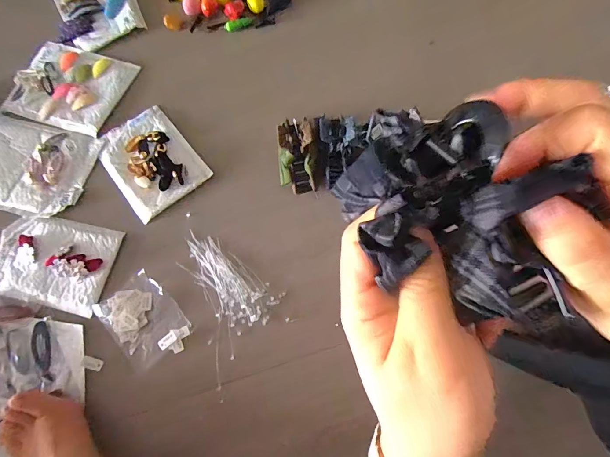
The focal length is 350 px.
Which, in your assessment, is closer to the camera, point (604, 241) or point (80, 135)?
point (604, 241)

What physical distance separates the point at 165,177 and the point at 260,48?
276mm

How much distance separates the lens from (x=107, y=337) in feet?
1.52

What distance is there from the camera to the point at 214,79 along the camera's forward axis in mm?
605

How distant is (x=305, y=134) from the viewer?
494mm

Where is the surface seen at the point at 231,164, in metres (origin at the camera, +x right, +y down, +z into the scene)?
(-0.118, -0.102, 0.557)

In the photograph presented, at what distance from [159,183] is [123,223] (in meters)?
0.08

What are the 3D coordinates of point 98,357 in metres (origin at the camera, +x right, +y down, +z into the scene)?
(-0.274, 0.170, 0.460)

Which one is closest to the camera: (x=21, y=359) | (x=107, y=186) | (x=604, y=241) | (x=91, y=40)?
(x=604, y=241)

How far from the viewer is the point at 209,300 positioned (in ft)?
1.58

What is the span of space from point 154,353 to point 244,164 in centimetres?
30.2

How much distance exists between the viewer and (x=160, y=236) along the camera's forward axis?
51.7 cm

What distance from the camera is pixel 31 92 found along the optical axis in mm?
613

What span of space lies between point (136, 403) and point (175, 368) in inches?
2.41

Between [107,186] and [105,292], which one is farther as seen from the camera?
[107,186]

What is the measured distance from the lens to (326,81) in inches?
24.13

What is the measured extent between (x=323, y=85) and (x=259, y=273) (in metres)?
0.35

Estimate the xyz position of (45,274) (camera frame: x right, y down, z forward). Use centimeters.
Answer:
(-37.2, 6.6, 49.7)

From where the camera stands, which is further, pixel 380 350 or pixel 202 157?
pixel 202 157

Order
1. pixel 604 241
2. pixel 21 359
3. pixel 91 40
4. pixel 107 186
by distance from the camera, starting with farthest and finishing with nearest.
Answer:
pixel 91 40, pixel 107 186, pixel 21 359, pixel 604 241

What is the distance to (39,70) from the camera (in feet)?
2.05

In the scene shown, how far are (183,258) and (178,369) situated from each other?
0.489 feet

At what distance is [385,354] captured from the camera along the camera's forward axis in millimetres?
147
